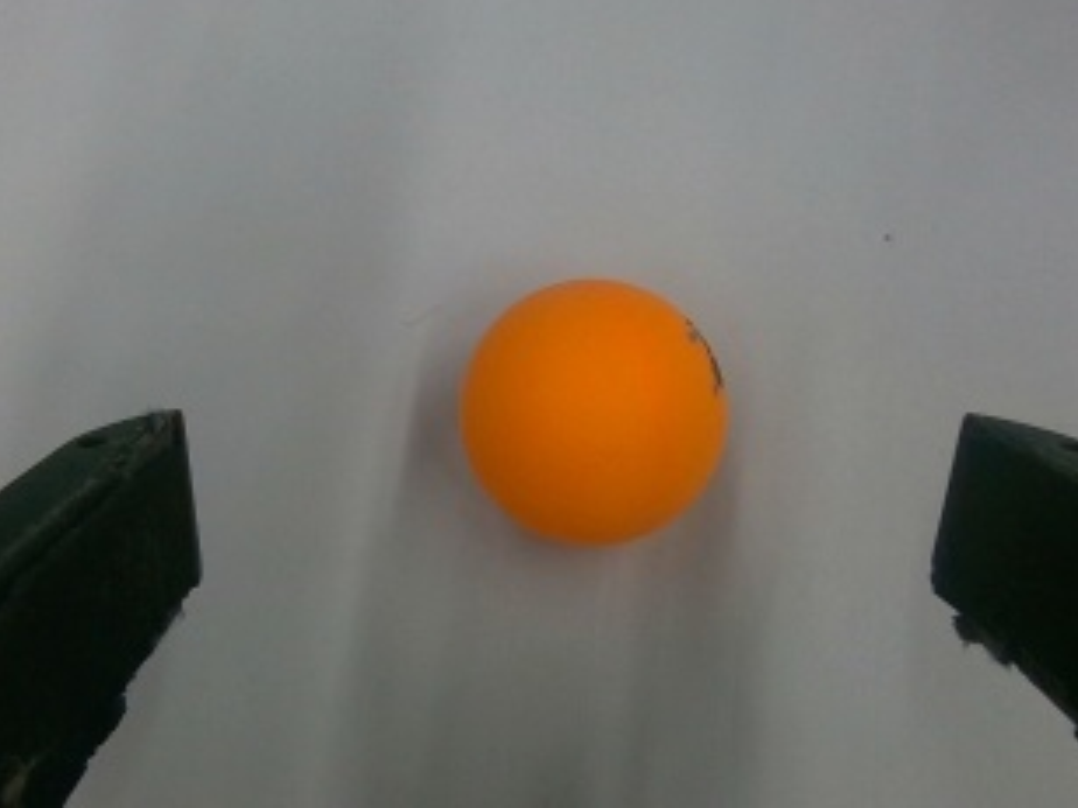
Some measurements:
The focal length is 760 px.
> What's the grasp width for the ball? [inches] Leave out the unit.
1.5
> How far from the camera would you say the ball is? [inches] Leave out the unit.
4.1
